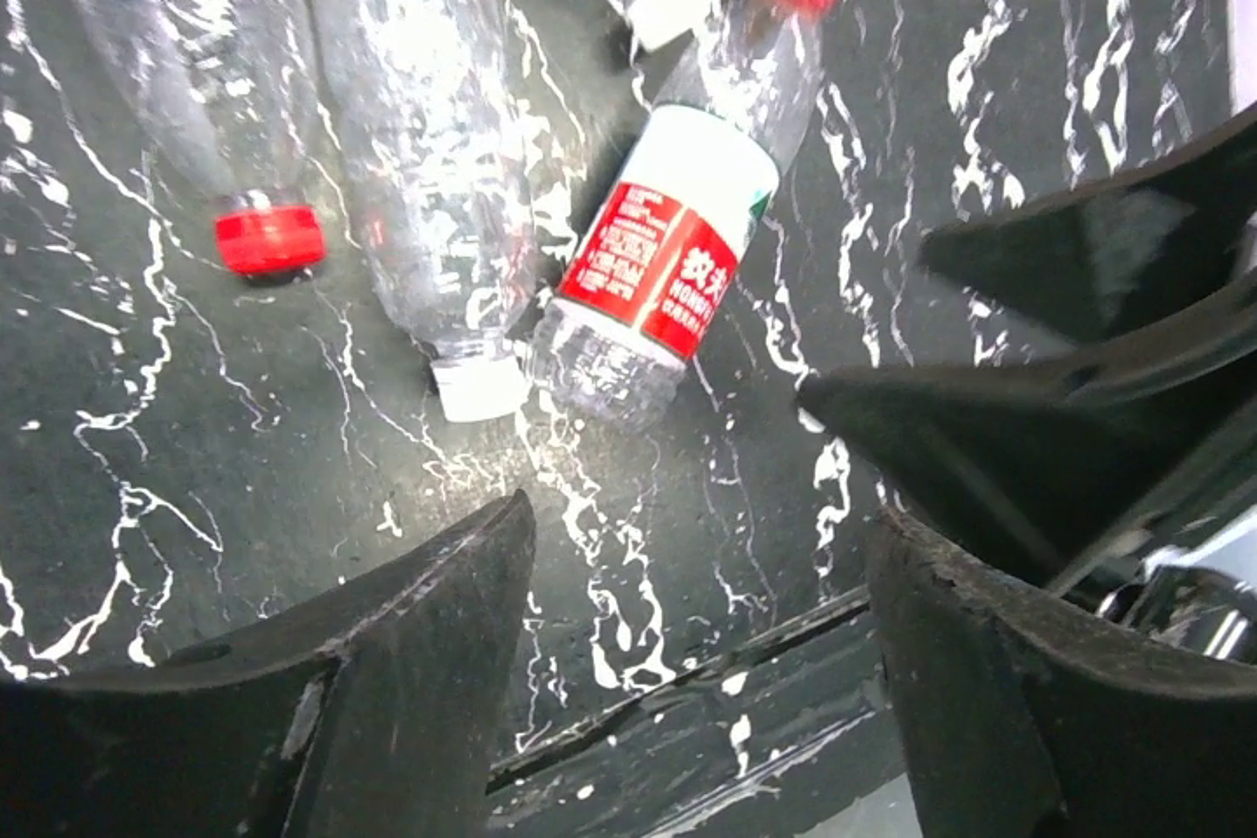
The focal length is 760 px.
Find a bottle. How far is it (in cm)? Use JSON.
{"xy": [629, 313], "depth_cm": 28.8}
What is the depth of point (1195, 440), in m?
0.132
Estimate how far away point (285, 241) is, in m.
0.252
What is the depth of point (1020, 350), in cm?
46.5
